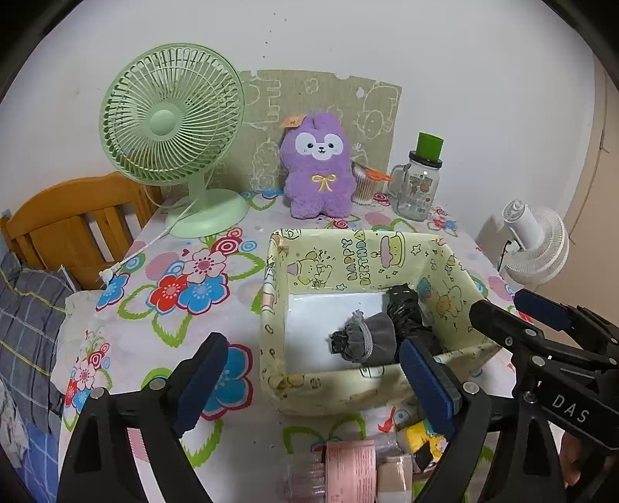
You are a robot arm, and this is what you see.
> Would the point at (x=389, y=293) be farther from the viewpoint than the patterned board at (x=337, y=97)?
no
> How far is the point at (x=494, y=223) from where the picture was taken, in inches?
26.7 in, roughly.
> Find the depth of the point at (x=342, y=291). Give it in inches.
The depth is 11.0 in.
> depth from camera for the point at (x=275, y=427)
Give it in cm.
About 17.7 cm from the camera.
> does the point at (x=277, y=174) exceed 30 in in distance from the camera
no
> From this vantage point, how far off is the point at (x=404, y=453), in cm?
Looks like 14.3 cm.
